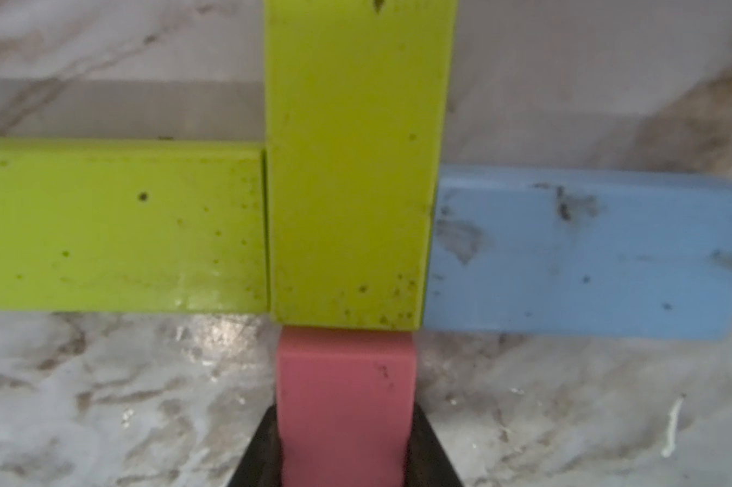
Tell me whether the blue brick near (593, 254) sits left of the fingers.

No.

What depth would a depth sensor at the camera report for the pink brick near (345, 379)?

7.3 cm or so.

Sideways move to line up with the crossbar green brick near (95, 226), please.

4.5 cm to the left.

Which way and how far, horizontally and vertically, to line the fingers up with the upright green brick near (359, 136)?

0.2 cm to the right and 7.2 cm up to line up with the upright green brick near (359, 136).

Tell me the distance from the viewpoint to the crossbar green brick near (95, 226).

Around 6.5 cm.

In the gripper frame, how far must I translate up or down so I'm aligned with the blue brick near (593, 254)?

Offset is 5.2 cm up.

